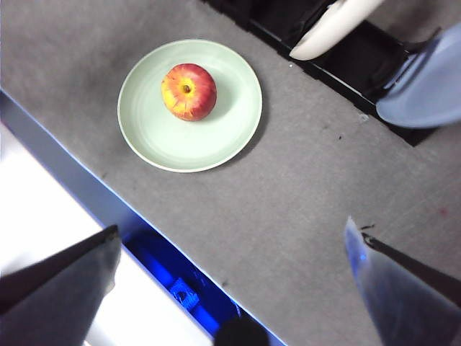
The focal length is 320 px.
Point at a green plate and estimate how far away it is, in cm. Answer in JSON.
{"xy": [175, 144], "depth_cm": 45.5}
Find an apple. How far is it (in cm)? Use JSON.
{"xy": [188, 86], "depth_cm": 41.2}
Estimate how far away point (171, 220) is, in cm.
43.2
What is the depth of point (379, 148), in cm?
44.6
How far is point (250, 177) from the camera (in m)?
0.444
